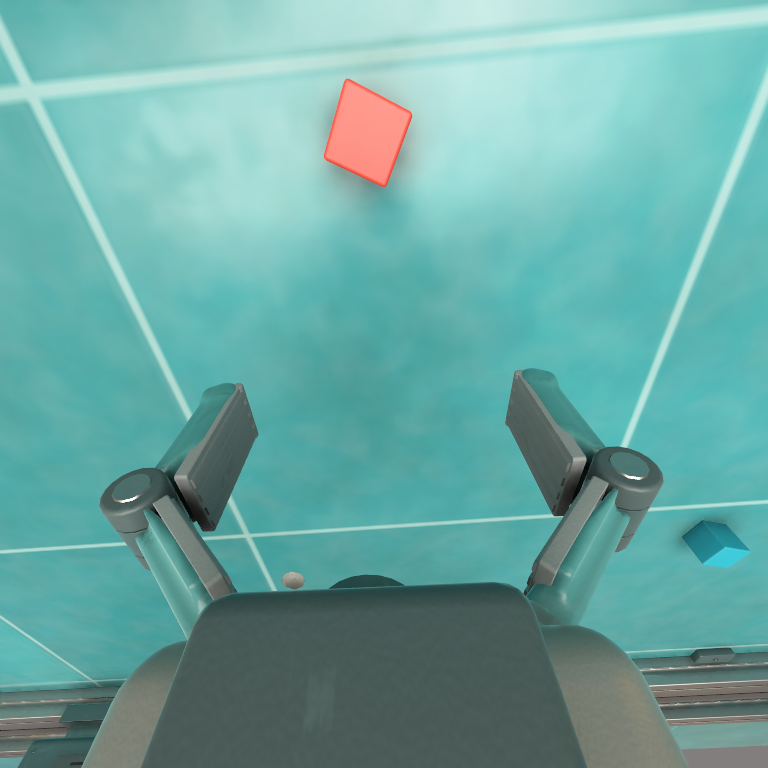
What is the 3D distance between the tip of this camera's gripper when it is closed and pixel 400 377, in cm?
16.5

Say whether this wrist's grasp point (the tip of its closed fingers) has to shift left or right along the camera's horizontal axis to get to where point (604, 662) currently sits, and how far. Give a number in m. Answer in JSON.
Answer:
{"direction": "right", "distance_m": 0.029}

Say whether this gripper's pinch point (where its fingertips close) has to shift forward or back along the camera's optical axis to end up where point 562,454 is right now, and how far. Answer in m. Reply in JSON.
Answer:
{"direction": "back", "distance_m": 0.040}

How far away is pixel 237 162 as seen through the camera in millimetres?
214

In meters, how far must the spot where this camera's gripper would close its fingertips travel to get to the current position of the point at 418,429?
0.202

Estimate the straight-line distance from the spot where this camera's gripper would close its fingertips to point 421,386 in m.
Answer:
0.173

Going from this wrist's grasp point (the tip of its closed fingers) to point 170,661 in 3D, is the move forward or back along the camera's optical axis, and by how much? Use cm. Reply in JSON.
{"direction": "back", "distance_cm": 8.8}

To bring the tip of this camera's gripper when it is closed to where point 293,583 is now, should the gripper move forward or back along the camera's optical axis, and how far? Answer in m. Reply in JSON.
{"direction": "back", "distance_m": 0.099}

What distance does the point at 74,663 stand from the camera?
60.8 centimetres

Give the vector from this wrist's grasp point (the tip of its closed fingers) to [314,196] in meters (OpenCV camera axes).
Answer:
(-0.042, -0.123, 0.088)

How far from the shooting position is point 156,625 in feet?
1.763

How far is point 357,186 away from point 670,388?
304mm

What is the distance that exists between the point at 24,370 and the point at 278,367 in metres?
0.203

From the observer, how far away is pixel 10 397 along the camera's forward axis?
304mm

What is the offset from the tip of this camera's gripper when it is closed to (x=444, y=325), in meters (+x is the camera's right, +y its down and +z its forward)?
(0.047, -0.051, 0.138)

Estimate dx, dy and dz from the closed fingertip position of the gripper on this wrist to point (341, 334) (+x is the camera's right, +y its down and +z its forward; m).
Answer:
(-0.031, -0.045, 0.141)

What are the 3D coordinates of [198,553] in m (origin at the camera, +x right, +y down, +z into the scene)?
(-0.039, 0.035, 0.075)

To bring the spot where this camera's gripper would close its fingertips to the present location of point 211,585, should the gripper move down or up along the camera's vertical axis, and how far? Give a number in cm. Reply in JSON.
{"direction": "down", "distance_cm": 3.2}

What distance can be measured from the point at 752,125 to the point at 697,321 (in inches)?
4.92

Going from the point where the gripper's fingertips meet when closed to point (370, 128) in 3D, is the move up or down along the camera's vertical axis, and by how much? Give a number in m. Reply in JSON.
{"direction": "up", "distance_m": 0.132}
